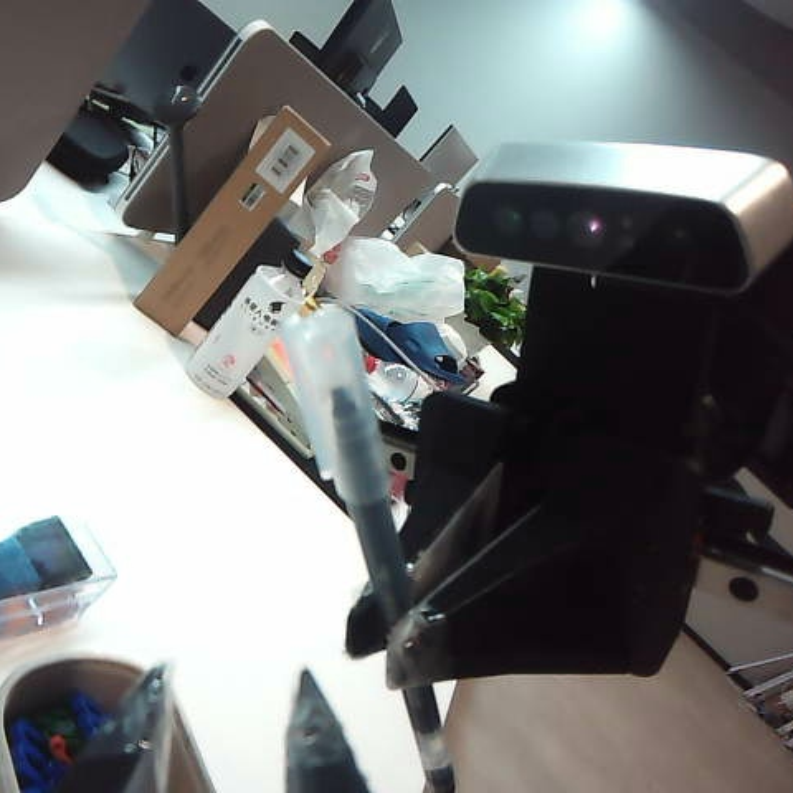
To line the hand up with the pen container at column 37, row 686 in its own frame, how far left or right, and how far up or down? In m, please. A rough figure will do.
left 0.13 meters and down 0.23 meters
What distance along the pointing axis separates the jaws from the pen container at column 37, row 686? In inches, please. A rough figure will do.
roughly 8 inches
